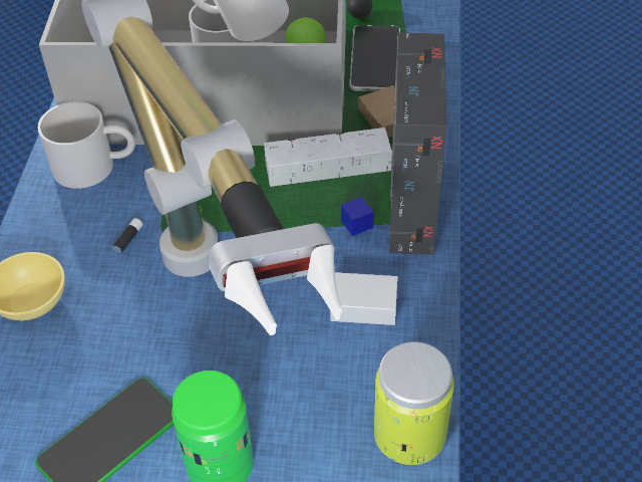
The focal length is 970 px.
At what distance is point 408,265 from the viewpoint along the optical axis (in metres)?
1.195

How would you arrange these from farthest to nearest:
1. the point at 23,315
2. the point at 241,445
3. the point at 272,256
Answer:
the point at 23,315, the point at 241,445, the point at 272,256

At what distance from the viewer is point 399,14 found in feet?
5.017

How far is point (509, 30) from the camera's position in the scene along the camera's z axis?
2.849 m

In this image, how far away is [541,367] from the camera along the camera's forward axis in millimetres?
2083

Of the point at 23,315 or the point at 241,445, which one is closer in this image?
the point at 241,445

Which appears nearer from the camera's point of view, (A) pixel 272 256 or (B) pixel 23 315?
(A) pixel 272 256

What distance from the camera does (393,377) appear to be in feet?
3.098

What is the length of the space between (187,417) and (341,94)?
52.5 centimetres

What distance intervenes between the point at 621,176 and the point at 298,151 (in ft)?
4.632

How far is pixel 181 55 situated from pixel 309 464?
53.6 centimetres

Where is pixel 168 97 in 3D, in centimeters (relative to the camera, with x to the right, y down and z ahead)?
(-15.9, -14.8, 101.0)

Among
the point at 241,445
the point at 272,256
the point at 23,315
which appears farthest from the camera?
the point at 23,315

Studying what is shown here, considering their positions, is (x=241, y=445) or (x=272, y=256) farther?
(x=241, y=445)

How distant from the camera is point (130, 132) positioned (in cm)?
132.9

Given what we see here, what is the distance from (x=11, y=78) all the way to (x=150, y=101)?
185.2 centimetres

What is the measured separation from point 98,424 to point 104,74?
1.515 ft

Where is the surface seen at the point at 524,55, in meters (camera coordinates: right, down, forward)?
(0.577, -0.526, 2.772)

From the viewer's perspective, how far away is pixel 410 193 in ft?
3.688

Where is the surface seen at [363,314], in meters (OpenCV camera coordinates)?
(0.049, 0.085, 1.126)

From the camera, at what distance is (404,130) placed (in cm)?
105.1

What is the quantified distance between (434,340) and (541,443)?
945mm

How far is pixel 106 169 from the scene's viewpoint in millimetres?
1301
